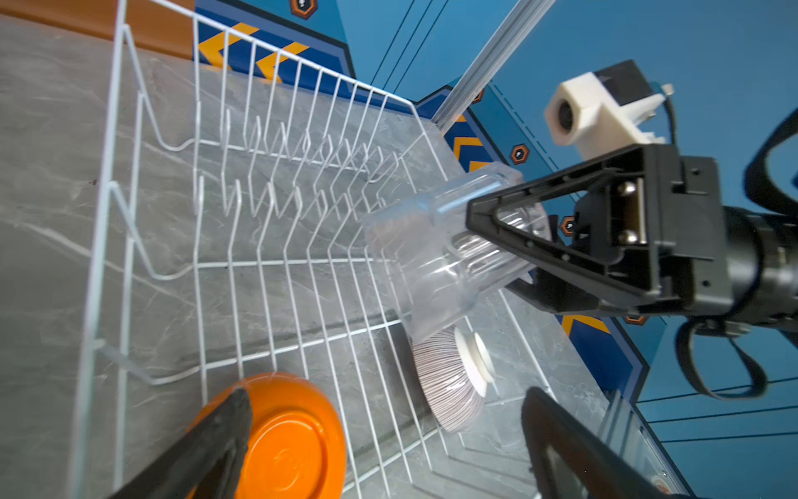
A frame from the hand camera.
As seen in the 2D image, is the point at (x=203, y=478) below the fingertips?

yes

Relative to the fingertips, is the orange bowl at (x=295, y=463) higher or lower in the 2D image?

lower

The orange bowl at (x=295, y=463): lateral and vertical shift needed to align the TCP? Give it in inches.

left 2.2, down 3.9

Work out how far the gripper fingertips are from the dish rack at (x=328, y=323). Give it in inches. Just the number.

8.9

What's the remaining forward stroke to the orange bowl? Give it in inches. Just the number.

1.4

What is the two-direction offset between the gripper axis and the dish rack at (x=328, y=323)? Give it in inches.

left 2.5, down 4.9

